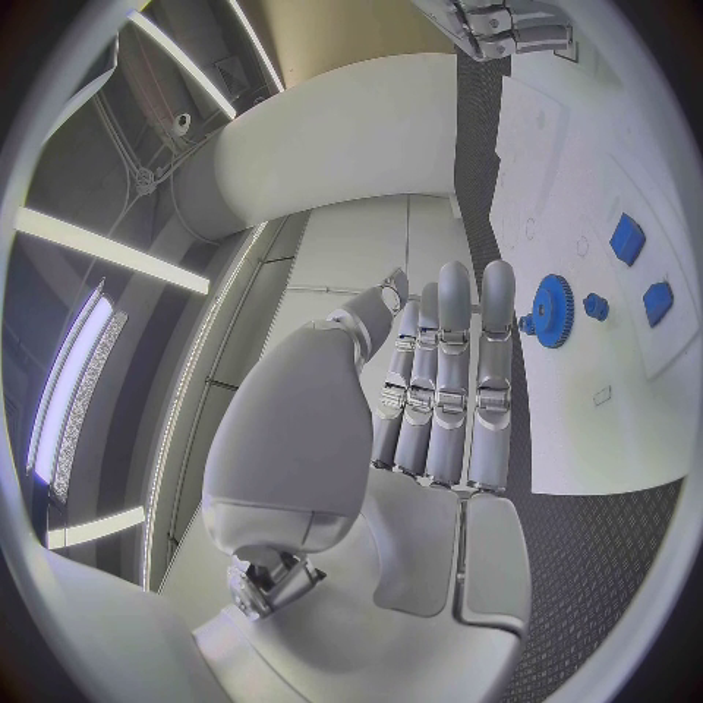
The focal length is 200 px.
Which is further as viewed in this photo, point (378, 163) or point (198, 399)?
point (198, 399)

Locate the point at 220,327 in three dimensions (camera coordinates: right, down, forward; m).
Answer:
(-1.111, -0.175, 1.412)

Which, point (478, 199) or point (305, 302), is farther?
point (305, 302)

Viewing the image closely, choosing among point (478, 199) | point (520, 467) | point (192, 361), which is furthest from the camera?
point (192, 361)

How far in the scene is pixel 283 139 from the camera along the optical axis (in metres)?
0.857

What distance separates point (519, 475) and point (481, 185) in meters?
0.456

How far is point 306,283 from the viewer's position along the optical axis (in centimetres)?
119.0

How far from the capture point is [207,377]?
1351 millimetres

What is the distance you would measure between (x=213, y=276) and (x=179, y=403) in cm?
88.8

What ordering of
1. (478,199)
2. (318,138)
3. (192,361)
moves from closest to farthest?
(478,199), (318,138), (192,361)

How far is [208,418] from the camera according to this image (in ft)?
4.130

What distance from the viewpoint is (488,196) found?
302 millimetres

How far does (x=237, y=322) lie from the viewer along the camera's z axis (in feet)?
4.866

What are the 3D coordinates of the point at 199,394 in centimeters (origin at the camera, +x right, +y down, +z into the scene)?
(-124.4, 26.2, 129.3)

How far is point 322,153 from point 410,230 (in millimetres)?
648

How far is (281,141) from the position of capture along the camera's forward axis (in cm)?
86.3

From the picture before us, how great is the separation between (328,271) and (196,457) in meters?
1.476

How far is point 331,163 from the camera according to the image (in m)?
0.952

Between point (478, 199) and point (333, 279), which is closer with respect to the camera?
point (478, 199)

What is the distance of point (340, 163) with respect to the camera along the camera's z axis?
947mm

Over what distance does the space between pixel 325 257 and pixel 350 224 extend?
0.269 meters

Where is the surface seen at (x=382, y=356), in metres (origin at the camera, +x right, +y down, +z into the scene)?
(0.129, 0.010, 0.937)

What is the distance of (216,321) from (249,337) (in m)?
0.326
